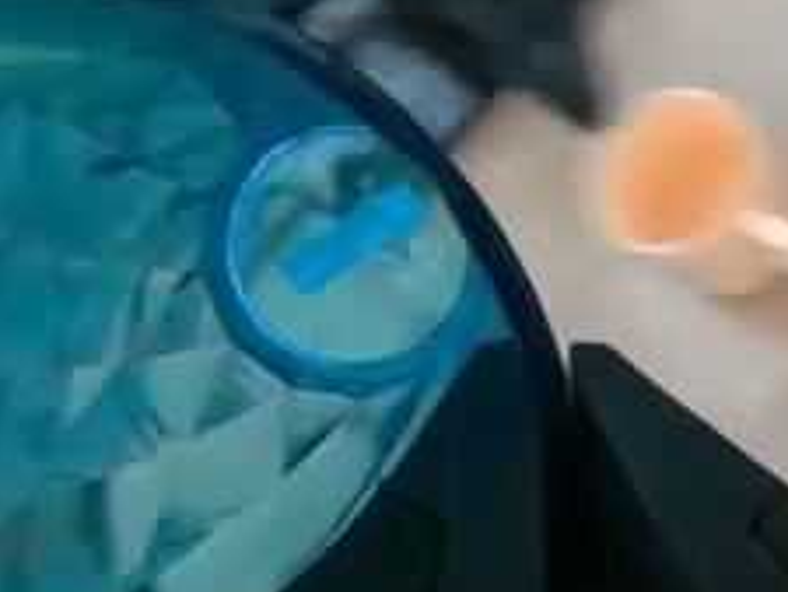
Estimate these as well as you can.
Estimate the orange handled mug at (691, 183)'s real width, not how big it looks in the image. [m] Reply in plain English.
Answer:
The estimated width of the orange handled mug at (691, 183) is 0.080 m.
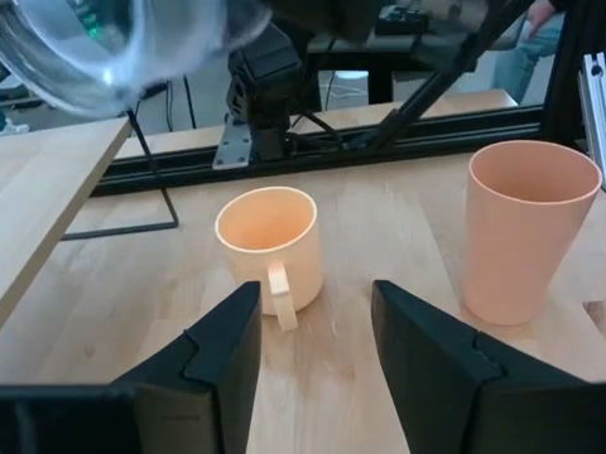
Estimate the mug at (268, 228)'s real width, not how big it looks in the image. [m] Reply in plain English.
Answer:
The estimated width of the mug at (268, 228) is 0.075 m.
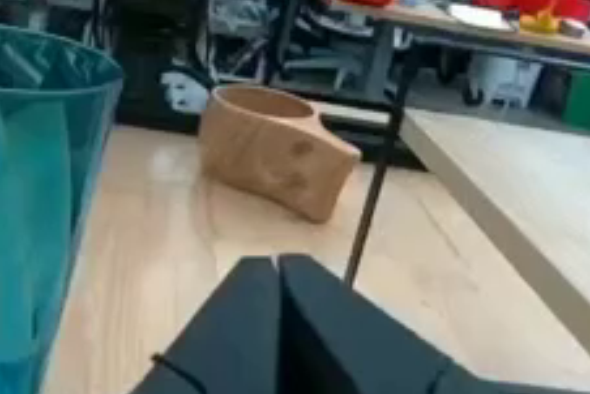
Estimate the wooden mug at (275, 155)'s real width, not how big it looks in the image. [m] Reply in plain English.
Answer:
The estimated width of the wooden mug at (275, 155) is 0.121 m.
